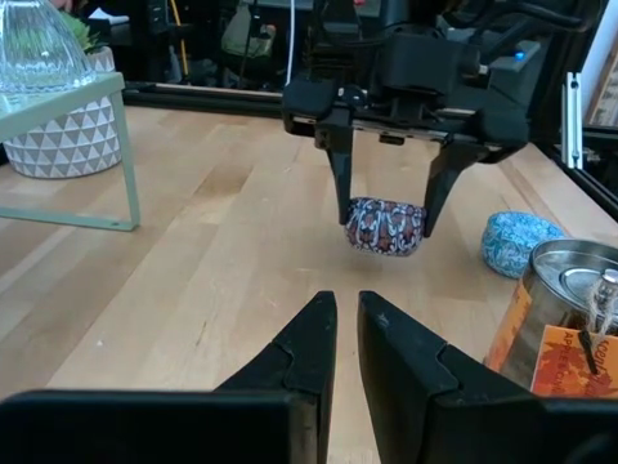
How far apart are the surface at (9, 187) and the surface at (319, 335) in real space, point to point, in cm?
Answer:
50.7
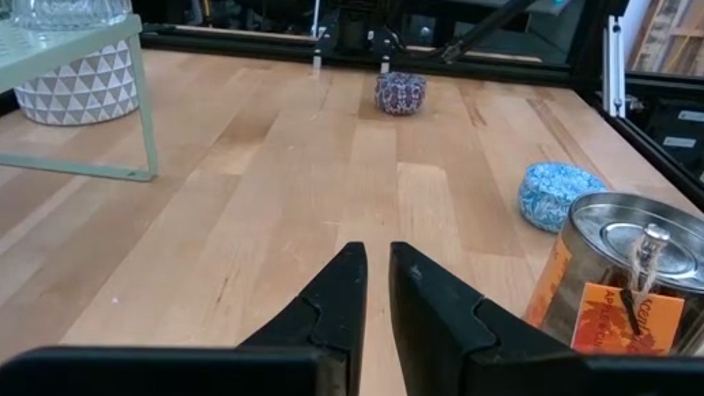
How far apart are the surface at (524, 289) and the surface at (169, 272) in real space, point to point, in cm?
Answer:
24.6
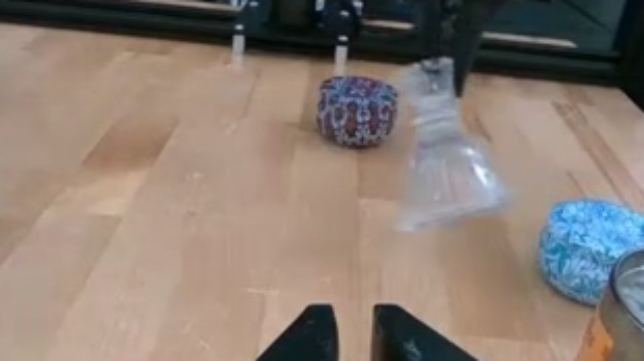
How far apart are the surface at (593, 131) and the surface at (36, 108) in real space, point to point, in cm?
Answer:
48.6
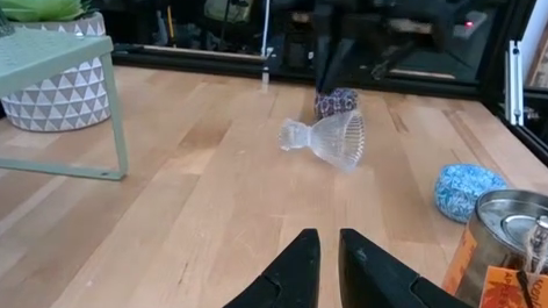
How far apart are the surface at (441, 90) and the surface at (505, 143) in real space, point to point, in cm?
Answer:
20.6
